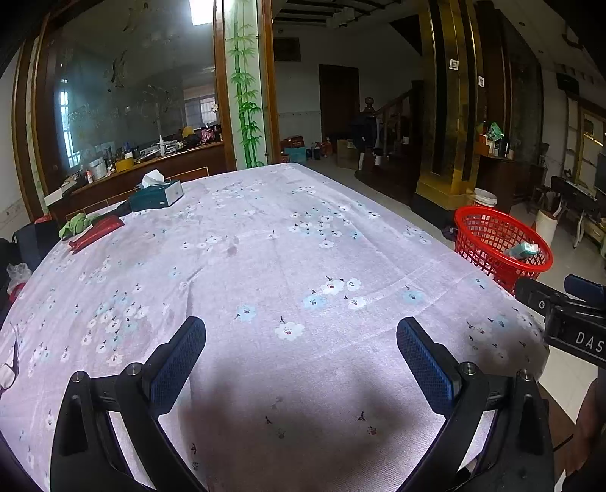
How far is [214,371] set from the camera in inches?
6.71

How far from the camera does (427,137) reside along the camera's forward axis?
1.719 metres

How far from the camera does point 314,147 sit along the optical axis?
4347 millimetres

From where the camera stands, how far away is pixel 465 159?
155.9 centimetres

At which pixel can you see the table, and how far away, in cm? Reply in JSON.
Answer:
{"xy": [265, 246], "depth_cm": 33.5}

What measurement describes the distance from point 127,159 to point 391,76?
5552 millimetres

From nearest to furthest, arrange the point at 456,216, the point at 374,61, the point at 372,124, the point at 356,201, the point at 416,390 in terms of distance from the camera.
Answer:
the point at 416,390, the point at 456,216, the point at 356,201, the point at 372,124, the point at 374,61

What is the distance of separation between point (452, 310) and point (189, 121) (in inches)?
53.70

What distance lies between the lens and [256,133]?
121.6 cm

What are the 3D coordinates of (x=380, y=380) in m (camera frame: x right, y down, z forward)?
(0.061, 0.100, 0.154)

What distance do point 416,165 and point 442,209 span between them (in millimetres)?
988

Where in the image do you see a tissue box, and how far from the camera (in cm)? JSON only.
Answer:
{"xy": [157, 195], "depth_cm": 51.5}

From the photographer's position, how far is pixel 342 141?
3488mm

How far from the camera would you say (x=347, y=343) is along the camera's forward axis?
0.624 feet

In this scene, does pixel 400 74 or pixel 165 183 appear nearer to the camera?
pixel 165 183

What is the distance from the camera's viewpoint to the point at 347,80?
396.4cm

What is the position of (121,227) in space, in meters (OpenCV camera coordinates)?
(-0.458, -0.064, 0.459)

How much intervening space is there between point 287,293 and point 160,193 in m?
0.482

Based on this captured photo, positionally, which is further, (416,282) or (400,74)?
(400,74)
